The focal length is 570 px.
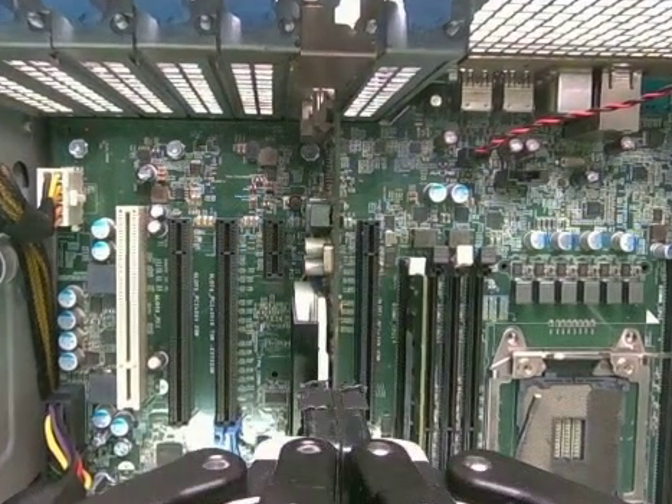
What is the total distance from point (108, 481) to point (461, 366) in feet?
0.543

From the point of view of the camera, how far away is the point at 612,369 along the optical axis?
26.7 cm

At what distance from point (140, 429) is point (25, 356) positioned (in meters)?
0.059

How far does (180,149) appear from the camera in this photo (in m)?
0.240

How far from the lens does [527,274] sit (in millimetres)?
261

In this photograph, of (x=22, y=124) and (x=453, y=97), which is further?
(x=453, y=97)

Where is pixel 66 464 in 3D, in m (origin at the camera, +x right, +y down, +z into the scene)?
(-0.101, 0.080, 0.207)

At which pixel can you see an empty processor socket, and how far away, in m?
(567, 426), 0.267 m

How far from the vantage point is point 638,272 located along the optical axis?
0.267 m

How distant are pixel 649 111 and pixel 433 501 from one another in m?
0.233

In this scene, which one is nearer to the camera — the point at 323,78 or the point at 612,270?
the point at 323,78

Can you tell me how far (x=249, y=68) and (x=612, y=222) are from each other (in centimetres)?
18.8

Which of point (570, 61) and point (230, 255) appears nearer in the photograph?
point (570, 61)

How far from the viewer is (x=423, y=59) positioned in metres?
0.148

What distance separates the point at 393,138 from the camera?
251 millimetres

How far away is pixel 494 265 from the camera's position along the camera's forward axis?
25.9cm

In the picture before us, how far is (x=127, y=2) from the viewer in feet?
0.423

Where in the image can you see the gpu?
(305,350)

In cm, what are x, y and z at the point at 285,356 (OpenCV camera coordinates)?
(-2.3, 4.6, 25.2)
